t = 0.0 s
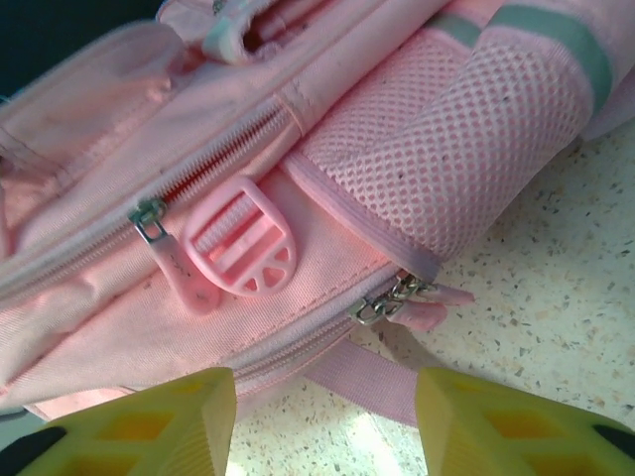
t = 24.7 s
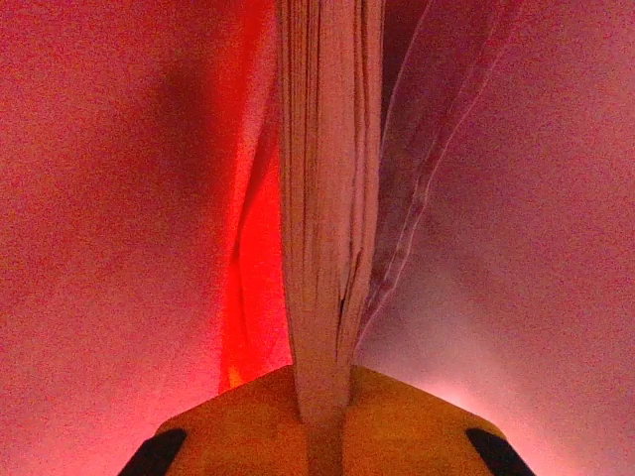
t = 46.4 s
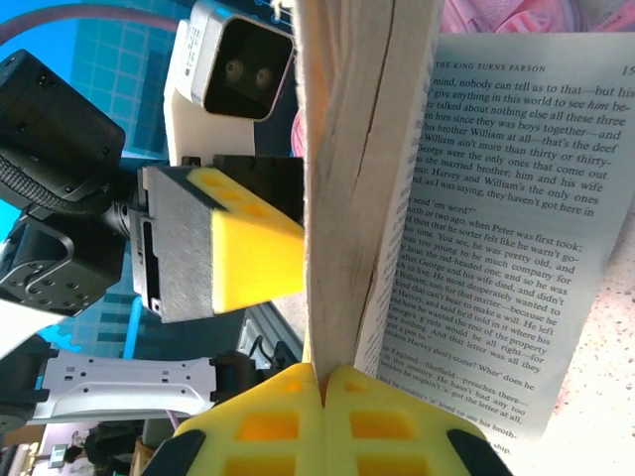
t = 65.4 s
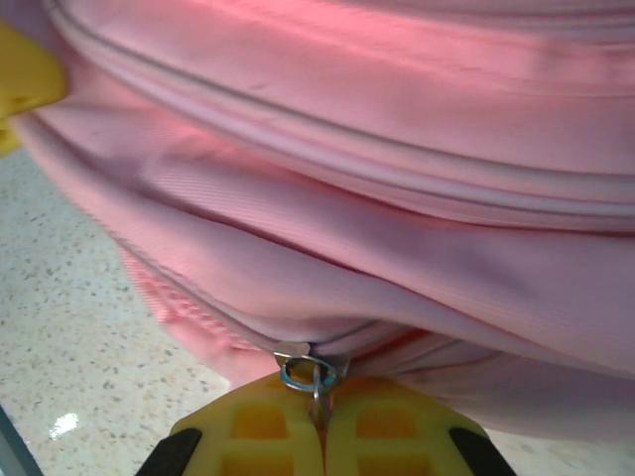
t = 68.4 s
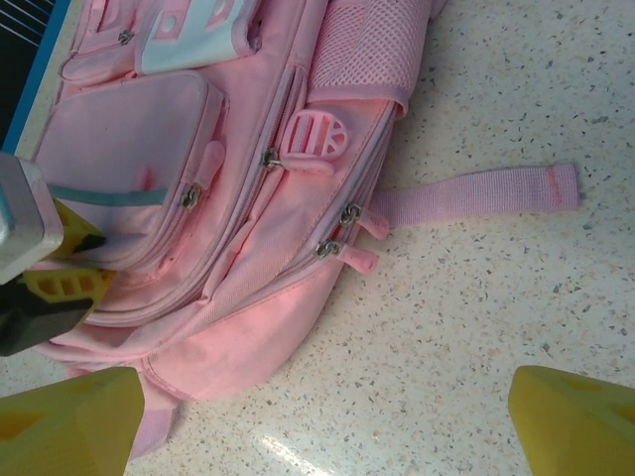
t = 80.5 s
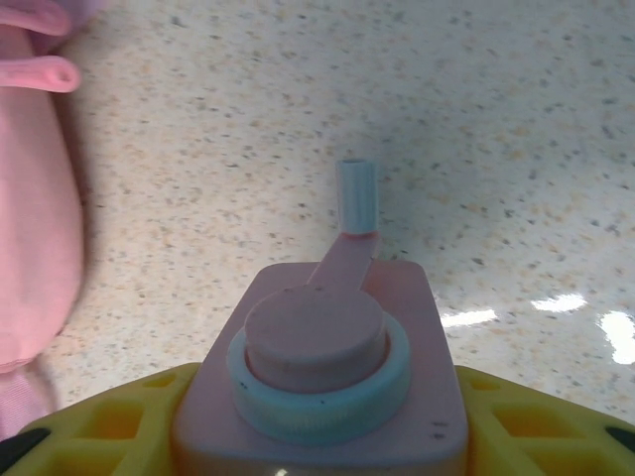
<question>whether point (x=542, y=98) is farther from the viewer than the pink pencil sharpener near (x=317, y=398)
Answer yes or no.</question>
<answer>yes</answer>
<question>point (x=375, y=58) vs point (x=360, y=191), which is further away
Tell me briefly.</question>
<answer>Point (x=375, y=58) sits farther back.</answer>
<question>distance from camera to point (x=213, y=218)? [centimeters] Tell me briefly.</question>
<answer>I'd estimate 19.4 centimetres.</answer>
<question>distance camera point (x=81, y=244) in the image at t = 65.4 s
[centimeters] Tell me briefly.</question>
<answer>Somewhere near 24.0 centimetres.</answer>
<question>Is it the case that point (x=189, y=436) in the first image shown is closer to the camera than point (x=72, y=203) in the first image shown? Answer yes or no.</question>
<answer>yes</answer>
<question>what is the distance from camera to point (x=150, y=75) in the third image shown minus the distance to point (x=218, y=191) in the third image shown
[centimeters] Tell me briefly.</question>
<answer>It's 56.4 centimetres farther away.</answer>
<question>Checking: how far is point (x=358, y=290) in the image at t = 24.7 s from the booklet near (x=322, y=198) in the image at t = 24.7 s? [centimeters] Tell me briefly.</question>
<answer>Looks like 2.0 centimetres.</answer>
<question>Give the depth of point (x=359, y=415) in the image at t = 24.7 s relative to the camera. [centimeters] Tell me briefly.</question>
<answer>Roughly 6.8 centimetres.</answer>
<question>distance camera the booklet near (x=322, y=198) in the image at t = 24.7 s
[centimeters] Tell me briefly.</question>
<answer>The booklet near (x=322, y=198) in the image at t = 24.7 s sits about 6.8 centimetres away.</answer>
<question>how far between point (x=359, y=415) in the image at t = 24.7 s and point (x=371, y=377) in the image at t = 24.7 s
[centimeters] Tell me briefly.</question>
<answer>They're about 1.5 centimetres apart.</answer>
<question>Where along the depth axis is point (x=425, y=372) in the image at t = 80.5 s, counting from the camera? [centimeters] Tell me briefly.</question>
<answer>Close to 7.3 centimetres.</answer>
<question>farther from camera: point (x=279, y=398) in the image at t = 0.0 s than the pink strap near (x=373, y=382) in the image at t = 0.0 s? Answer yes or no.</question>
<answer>yes</answer>
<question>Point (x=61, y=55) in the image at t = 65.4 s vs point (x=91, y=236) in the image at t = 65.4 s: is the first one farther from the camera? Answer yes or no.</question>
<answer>no</answer>
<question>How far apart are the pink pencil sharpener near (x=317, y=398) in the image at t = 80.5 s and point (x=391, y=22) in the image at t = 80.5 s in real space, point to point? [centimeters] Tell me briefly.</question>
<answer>About 14.5 centimetres.</answer>
